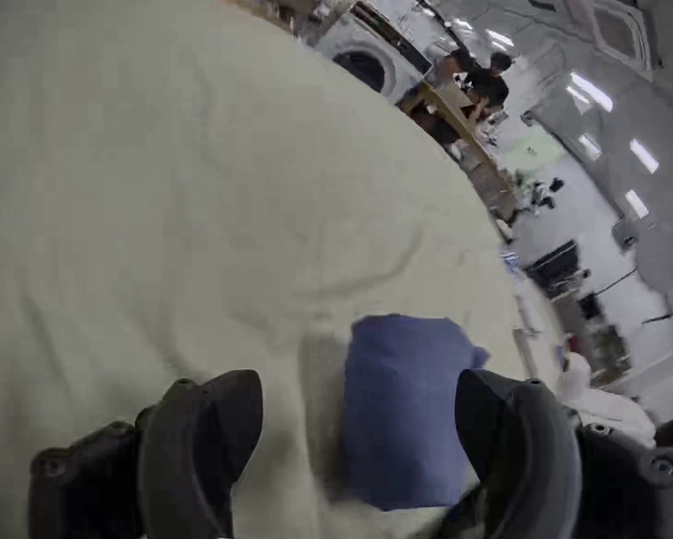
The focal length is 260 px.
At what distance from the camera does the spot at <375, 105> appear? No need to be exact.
26 in
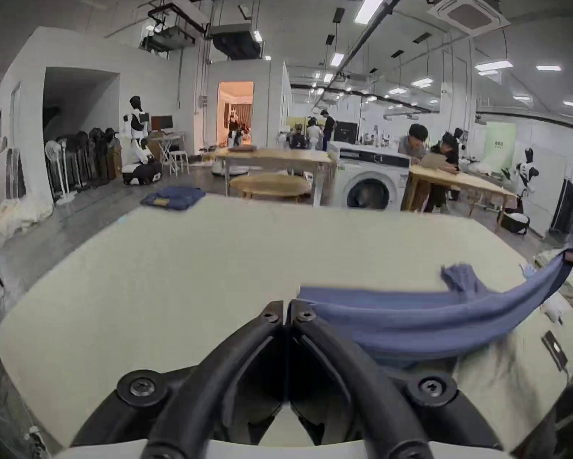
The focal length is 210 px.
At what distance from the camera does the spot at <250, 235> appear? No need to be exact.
28 in
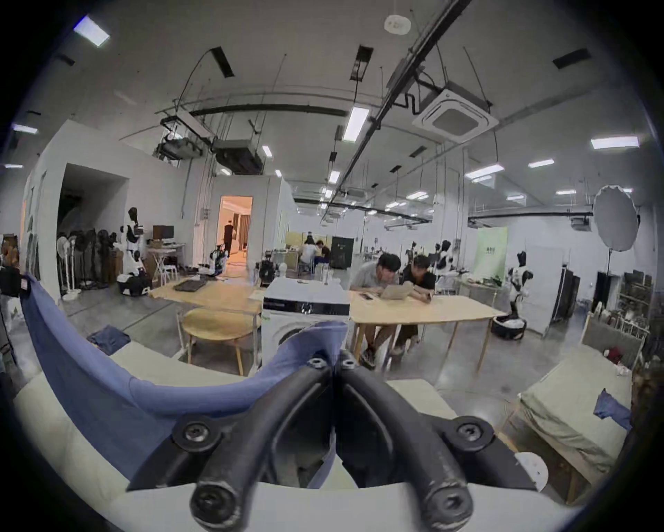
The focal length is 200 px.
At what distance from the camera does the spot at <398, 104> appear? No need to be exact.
94 in
